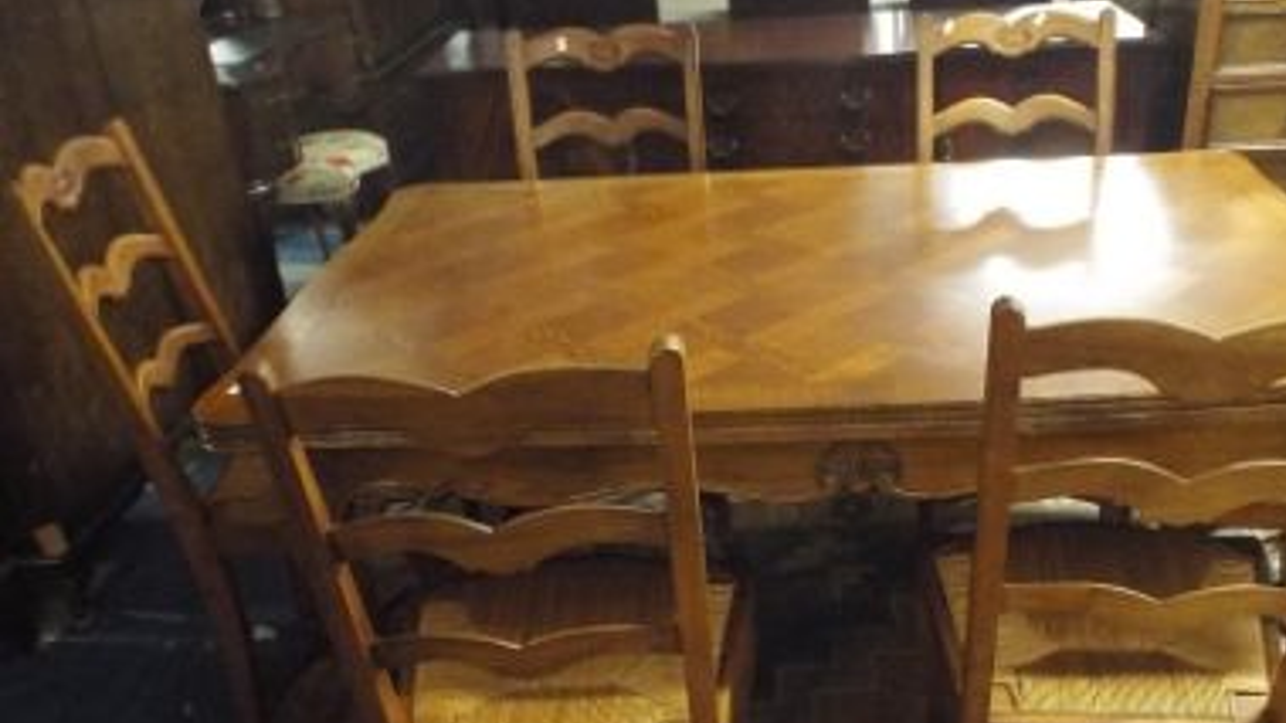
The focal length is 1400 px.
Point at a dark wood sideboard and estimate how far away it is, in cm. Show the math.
Location: (799, 89)
Edge pixels: (432, 103), (1179, 76)
Size in the image = sqrt((1179 - 432)**2 + (103 - 76)**2) = 747 px
Real size ~ 176.8 cm
Depth = focal length * real size / size in the image = 1400 * 176.8 / 747 = 331.4 cm
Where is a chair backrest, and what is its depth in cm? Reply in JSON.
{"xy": [1199, 490], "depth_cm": 143.8}
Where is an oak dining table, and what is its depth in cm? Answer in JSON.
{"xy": [880, 324], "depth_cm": 181.1}
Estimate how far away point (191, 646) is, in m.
2.44
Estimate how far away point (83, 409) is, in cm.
260.7
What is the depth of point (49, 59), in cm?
249.5
